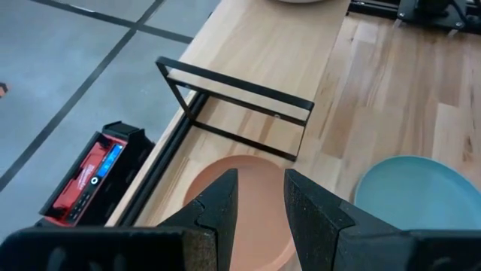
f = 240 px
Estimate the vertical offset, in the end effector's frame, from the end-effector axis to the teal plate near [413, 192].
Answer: 15.2 centimetres down
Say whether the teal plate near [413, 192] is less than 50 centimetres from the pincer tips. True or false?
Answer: true
